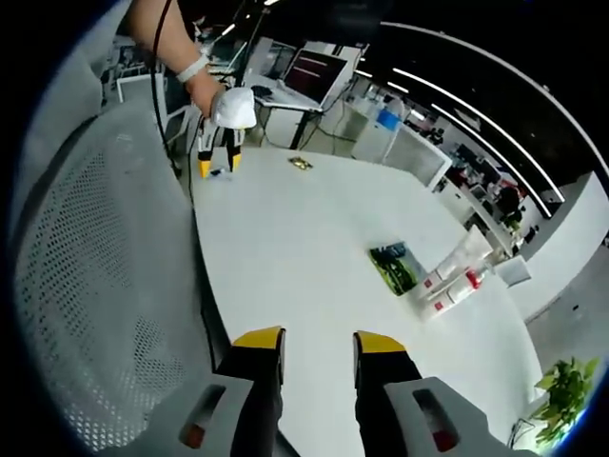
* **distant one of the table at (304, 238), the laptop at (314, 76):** laptop
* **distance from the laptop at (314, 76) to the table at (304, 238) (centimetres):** 70.9
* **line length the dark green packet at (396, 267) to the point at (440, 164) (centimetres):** 98.4
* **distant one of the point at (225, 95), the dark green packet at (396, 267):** dark green packet at (396, 267)
